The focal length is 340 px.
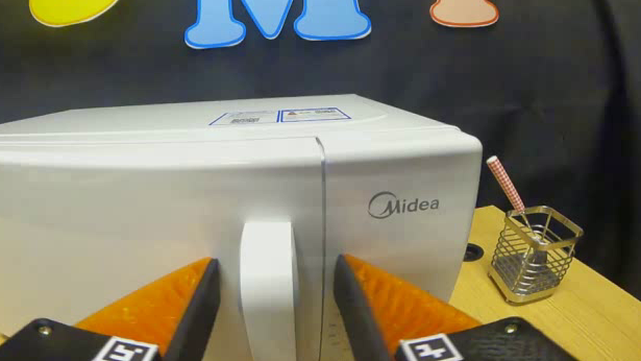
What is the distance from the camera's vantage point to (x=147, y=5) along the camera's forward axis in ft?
1.625

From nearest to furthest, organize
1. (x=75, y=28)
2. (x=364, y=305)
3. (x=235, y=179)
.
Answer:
1. (x=364, y=305)
2. (x=235, y=179)
3. (x=75, y=28)

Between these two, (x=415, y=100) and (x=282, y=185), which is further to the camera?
(x=415, y=100)

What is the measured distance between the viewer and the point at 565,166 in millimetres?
605

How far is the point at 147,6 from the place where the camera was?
19.53 inches

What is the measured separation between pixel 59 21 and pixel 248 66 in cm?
44.1

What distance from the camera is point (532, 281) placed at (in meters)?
0.330

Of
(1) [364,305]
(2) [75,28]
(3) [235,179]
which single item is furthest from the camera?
(2) [75,28]

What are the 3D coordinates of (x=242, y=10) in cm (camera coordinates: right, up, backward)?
(-13.3, 33.8, -51.8)

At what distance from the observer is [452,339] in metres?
0.076

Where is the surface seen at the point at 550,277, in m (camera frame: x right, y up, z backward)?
(0.278, -0.146, -0.328)

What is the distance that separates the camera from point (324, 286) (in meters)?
0.153

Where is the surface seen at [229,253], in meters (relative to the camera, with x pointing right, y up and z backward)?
(-0.038, -0.037, -0.141)

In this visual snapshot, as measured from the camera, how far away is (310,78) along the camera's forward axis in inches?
22.21

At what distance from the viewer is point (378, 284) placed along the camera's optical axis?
0.123 metres

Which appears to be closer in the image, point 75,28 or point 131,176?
point 131,176

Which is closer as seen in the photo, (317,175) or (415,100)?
(317,175)

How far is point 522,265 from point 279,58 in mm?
516

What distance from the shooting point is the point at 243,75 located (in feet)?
1.817

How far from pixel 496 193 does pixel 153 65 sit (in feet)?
2.399

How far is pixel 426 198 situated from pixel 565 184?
2.247 feet

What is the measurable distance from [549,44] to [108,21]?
90.2 centimetres

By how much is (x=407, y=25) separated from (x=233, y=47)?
1.044ft
